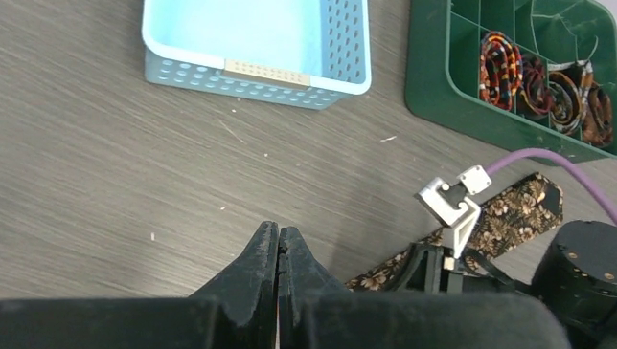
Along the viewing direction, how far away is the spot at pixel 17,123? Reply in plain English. 33.2 cm or so.
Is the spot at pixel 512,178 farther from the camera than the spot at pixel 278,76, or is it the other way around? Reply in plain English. The more distant is the spot at pixel 512,178.
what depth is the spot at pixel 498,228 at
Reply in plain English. The depth is 53.2 cm.
